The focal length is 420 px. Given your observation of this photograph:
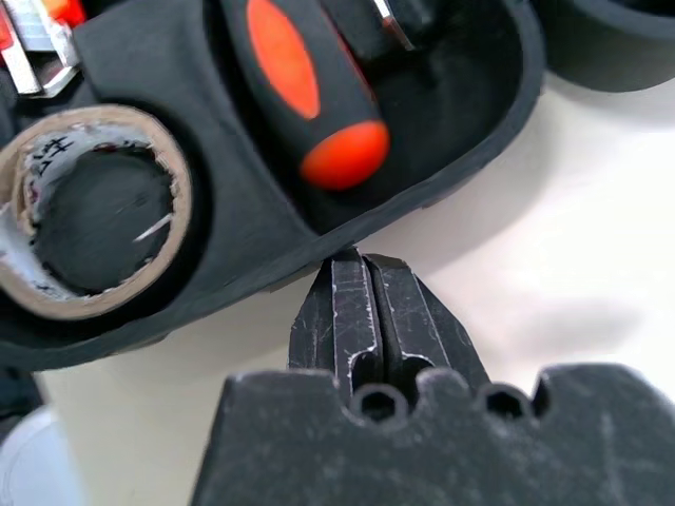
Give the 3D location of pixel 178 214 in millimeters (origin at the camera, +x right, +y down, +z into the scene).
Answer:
(-41, -9, 111)

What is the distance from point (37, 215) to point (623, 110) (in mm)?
174

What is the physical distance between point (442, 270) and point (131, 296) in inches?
3.35

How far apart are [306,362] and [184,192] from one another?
2.68 inches

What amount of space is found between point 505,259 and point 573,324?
0.025 m

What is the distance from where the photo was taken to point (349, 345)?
0.064 meters

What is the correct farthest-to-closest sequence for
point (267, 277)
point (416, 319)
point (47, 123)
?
point (47, 123)
point (267, 277)
point (416, 319)

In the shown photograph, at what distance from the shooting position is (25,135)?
0.115m

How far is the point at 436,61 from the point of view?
124mm

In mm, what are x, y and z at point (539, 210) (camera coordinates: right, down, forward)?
(61, -11, 123)

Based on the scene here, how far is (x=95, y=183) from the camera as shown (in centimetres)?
12.3

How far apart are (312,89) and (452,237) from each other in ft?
0.188

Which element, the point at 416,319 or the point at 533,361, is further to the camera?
the point at 533,361

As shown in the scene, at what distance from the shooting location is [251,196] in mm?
113

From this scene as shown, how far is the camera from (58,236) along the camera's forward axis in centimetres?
11.9

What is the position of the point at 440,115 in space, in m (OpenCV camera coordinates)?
(0.032, -0.040, 0.124)

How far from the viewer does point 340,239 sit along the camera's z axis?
0.292 feet

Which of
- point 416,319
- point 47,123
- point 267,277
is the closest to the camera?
point 416,319

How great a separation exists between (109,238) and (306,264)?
67mm

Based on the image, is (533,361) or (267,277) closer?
(267,277)

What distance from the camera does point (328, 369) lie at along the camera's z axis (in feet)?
0.200

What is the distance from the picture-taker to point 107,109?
115 millimetres

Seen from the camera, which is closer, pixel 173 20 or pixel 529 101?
pixel 529 101
